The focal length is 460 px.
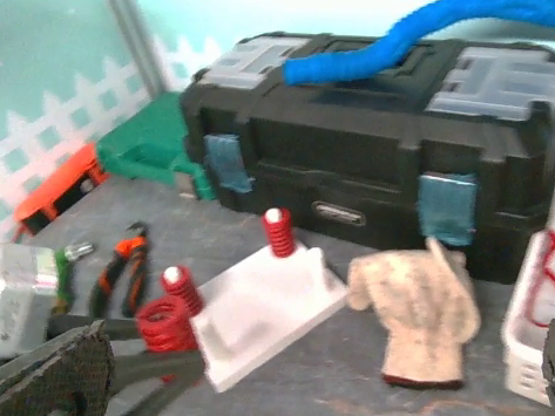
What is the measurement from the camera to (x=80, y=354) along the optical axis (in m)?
0.091

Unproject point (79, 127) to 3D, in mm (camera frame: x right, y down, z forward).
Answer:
(-317, -130, 747)

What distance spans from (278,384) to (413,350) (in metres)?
0.125

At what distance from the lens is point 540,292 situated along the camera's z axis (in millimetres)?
421

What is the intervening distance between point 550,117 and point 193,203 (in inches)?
17.89

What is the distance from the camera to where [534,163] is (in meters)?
0.331

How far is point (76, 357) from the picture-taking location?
0.090 m

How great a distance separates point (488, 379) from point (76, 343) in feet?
1.239

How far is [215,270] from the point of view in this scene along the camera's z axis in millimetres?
541

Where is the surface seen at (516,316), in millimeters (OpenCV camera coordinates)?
(179, 82, 330)

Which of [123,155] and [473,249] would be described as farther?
[123,155]

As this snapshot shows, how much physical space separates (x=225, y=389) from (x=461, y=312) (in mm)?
224

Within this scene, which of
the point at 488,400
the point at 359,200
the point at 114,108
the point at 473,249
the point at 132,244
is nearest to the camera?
the point at 488,400

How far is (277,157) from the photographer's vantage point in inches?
18.94

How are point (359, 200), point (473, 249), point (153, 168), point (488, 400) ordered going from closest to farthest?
point (488, 400)
point (473, 249)
point (359, 200)
point (153, 168)

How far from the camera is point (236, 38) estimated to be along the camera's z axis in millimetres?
676

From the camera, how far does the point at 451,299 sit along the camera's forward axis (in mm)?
399

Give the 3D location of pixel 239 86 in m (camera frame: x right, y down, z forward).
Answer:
(-0.040, -0.131, 0.488)

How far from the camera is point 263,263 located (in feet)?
1.685

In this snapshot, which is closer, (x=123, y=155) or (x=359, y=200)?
(x=359, y=200)

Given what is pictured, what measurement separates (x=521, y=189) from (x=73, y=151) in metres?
0.662

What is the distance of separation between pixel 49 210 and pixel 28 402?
683mm

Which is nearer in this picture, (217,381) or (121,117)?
(217,381)
